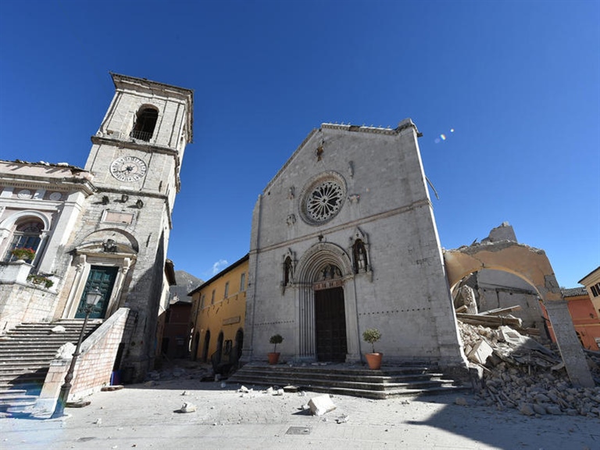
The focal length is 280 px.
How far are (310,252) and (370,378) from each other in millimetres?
6904

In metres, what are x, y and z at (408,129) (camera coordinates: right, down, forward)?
(5.19, -4.56, 13.39)

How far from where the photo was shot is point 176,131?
735 inches

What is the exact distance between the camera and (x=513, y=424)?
501 centimetres

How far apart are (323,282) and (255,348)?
4.93 metres

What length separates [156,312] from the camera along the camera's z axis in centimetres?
1522

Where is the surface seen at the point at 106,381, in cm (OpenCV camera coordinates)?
(-669, 542, 973)

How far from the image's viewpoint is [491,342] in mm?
10852

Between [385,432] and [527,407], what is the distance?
10.7 feet

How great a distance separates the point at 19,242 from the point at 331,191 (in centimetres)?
1601

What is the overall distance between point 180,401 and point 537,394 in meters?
8.85

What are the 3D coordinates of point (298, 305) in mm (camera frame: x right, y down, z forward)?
(-96, 3975, 13828)

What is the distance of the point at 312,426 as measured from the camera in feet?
16.9

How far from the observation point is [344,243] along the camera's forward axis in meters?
13.5

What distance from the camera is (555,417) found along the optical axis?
17.9ft

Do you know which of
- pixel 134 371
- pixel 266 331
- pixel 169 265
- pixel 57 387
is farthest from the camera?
pixel 169 265

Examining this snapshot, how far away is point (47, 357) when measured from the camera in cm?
932

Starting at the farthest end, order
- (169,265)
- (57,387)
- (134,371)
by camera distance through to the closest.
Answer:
(169,265)
(134,371)
(57,387)

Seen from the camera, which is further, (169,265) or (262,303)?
(169,265)

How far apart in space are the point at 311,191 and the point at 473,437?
13.4 meters

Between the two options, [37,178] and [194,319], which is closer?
[37,178]

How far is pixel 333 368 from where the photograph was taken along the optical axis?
9.99 metres

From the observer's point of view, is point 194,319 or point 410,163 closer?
point 410,163
